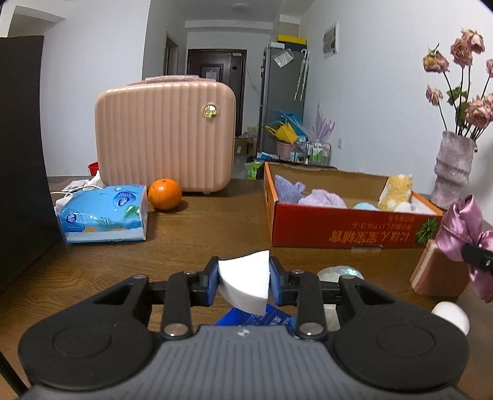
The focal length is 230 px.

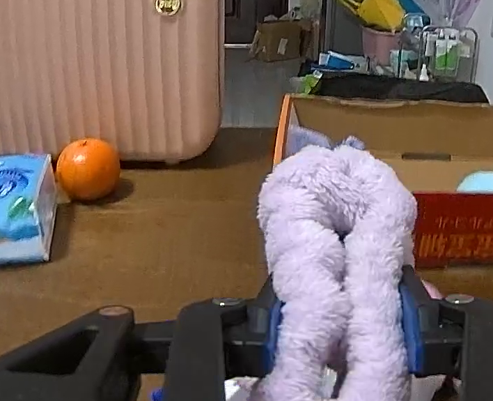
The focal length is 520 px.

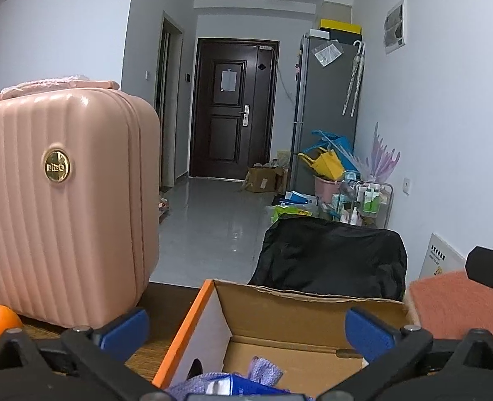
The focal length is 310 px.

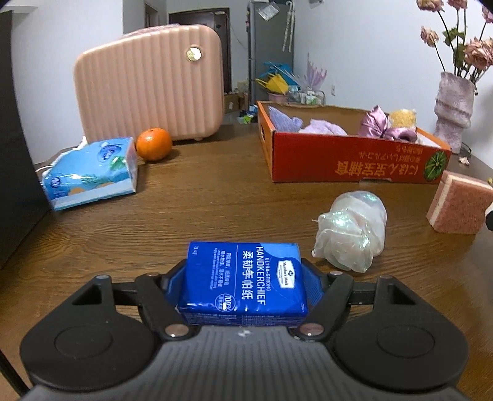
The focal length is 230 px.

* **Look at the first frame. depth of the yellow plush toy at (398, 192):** 15.8 inches
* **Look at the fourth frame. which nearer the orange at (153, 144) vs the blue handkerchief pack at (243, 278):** The blue handkerchief pack
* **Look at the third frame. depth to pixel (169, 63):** 141.4 inches
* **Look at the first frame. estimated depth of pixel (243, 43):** 155.0 inches
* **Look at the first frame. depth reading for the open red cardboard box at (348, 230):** 12.6 inches
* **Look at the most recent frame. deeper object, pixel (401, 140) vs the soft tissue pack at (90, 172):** Pixel (401, 140)
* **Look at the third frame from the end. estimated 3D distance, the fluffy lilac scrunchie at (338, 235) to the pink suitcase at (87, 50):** 17.3 inches
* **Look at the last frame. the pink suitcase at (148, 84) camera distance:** 14.1 inches
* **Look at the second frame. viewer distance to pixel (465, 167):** 21.8 inches
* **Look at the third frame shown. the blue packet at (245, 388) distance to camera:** 5.3 inches
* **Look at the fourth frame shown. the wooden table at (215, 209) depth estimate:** 10.2 inches
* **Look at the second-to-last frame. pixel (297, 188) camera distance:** 115.3 inches
